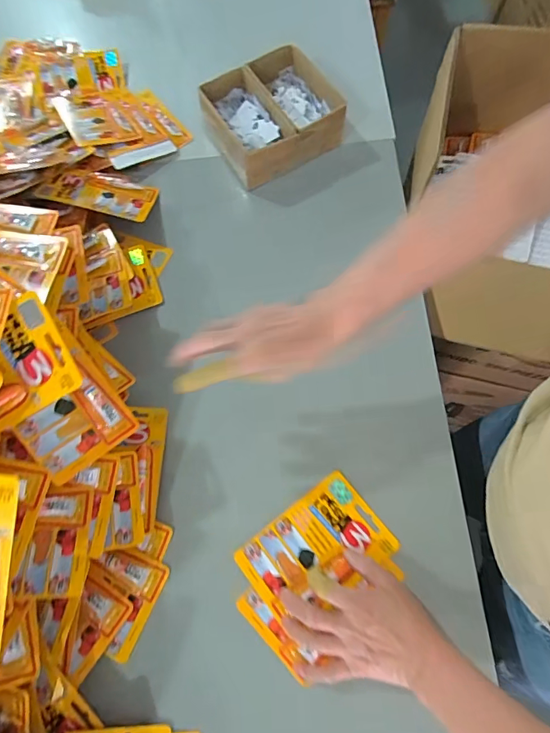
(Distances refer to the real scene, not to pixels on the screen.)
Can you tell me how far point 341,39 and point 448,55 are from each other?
78.3cm

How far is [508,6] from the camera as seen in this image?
5.573 ft

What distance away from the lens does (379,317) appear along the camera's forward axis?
42.1 centimetres

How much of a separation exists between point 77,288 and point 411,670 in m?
0.546

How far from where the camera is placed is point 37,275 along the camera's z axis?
460 mm

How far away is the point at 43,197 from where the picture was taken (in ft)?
1.984

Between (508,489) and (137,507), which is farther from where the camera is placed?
(137,507)

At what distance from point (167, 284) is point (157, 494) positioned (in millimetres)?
302

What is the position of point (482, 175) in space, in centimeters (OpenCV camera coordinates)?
(16.5, -15.2, 36.7)

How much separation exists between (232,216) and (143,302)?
195 mm

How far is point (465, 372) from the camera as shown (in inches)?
37.10

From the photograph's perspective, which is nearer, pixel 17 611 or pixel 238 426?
pixel 17 611

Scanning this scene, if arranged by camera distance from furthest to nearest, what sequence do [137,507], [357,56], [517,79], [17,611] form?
[357,56]
[517,79]
[137,507]
[17,611]

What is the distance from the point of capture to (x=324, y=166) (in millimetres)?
701

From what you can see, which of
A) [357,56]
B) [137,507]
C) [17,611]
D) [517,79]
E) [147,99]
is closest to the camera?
[17,611]

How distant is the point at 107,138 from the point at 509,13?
1763 millimetres

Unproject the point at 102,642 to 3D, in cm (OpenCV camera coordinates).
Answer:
(-19.1, 30.5, 43.9)

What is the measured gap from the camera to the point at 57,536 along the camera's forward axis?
41.2cm

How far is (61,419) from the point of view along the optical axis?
441 mm

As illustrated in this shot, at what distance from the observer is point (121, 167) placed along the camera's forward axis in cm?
68.3

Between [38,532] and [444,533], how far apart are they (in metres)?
0.444

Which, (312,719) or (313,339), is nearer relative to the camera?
(313,339)

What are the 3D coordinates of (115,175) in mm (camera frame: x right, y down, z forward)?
(-254, -300, 666)
